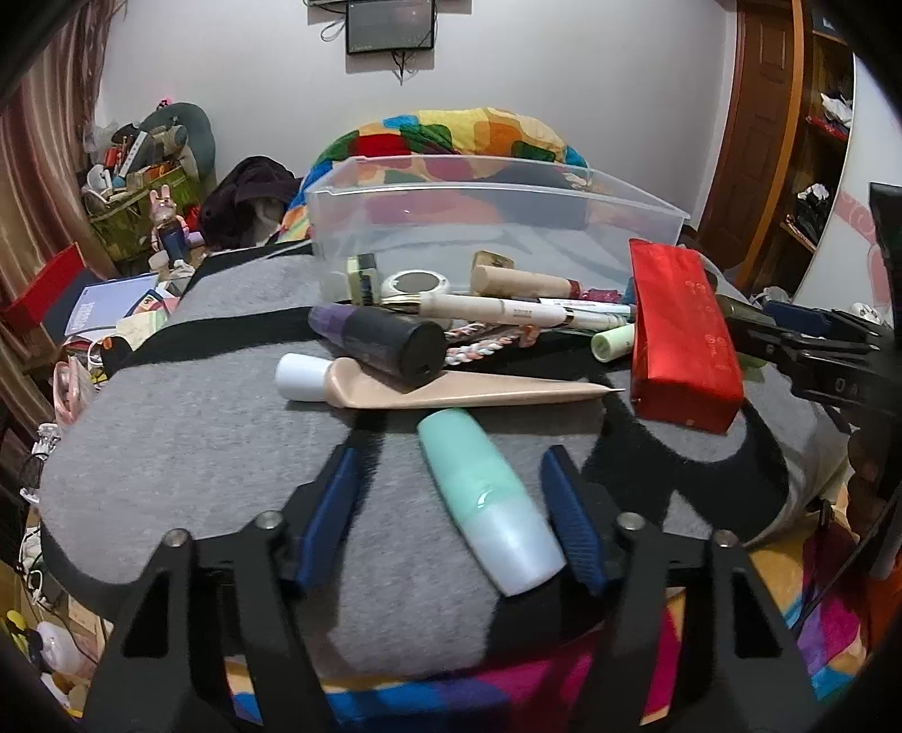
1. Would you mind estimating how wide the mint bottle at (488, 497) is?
2.5 cm
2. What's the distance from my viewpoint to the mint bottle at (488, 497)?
9.9 cm
